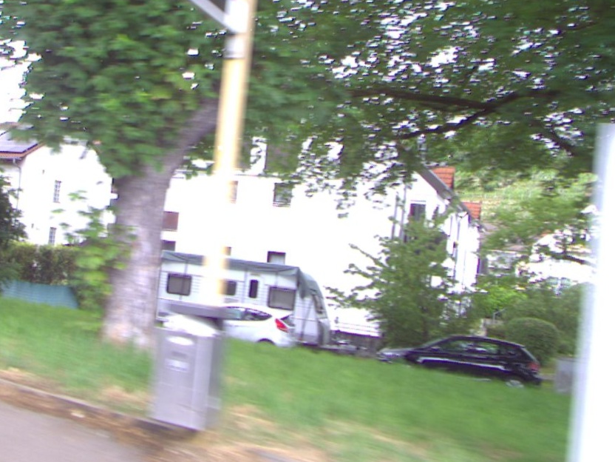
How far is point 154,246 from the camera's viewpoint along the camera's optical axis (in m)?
7.35

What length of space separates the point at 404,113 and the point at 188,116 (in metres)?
9.05

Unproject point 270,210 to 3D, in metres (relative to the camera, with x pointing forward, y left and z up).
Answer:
(30.38, 1.60, 0.82)

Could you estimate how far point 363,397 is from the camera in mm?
6394

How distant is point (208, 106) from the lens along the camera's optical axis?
288 inches

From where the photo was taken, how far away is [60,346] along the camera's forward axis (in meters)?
6.49

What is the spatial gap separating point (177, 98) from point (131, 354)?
8.48 feet

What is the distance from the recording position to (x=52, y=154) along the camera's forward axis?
6.68 metres

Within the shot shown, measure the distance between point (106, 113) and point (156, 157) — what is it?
0.66 metres

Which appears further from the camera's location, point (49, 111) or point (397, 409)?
point (49, 111)

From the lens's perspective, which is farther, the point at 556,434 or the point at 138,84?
the point at 556,434

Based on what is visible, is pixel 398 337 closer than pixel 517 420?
No

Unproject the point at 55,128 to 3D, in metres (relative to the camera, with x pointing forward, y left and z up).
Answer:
(6.86, 2.46, 0.97)

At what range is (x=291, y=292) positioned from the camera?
2281 cm

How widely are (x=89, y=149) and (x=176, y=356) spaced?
2.97m

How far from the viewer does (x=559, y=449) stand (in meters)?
6.66

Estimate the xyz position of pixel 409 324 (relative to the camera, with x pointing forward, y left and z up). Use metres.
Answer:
(23.90, -3.06, -2.82)

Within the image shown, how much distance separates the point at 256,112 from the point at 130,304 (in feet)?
7.38

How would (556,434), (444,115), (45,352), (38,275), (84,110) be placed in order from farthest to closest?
(38,275) → (444,115) → (556,434) → (84,110) → (45,352)

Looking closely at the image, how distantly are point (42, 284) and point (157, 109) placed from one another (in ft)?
63.9

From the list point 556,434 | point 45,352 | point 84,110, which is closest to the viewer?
point 45,352

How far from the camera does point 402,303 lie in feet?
75.0

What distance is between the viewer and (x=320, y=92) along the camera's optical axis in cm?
755
